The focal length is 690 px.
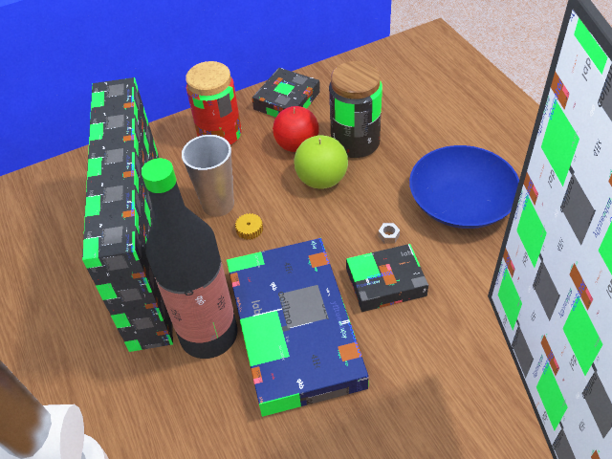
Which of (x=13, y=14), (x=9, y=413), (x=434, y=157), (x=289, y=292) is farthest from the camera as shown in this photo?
(x=13, y=14)

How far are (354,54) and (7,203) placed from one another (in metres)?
0.634

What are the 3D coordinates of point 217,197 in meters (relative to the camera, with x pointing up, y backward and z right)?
(0.045, -0.976, -0.125)

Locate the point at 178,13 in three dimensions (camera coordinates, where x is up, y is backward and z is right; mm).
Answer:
(391, -1254, -231)

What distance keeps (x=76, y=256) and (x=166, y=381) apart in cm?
25.1

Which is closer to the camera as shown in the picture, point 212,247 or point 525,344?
point 525,344

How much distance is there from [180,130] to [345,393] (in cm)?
53.9

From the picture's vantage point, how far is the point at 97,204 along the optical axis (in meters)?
0.774

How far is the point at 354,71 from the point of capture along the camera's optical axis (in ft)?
3.275

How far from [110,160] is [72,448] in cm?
32.6

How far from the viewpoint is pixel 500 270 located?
0.685 metres

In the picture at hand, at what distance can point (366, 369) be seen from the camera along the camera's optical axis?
2.774ft

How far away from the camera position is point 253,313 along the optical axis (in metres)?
0.864

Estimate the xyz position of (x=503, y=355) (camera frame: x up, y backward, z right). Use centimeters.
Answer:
(-15.4, -84.8, 24.2)

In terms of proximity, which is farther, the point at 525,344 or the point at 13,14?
the point at 13,14

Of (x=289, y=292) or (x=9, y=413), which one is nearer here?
(x=9, y=413)

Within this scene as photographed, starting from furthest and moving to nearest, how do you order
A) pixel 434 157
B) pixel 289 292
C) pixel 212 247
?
pixel 434 157 > pixel 289 292 > pixel 212 247

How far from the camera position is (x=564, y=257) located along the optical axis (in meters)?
0.534

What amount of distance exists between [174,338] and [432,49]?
0.701 metres

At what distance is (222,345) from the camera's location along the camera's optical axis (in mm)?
857

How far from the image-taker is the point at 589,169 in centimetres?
47.2

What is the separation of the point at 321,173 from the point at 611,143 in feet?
1.889

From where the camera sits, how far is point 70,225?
1.018 meters
